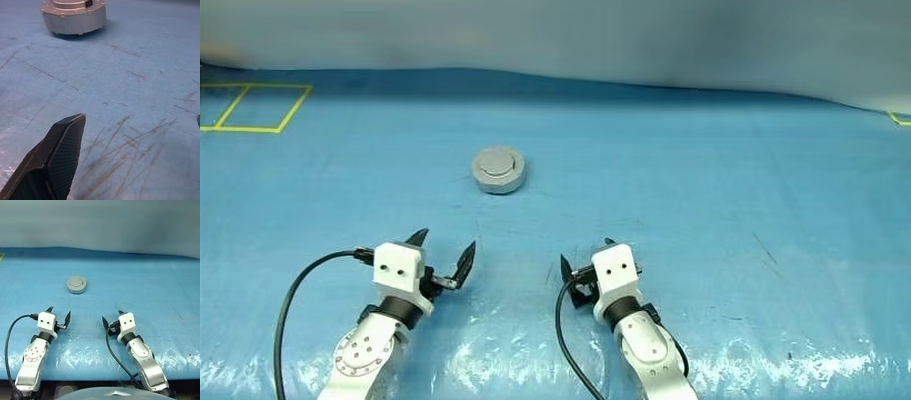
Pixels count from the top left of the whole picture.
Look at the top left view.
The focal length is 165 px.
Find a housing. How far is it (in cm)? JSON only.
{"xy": [74, 17], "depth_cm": 21.9}
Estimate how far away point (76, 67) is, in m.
0.189
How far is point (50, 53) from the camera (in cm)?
21.3
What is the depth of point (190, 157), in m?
0.113
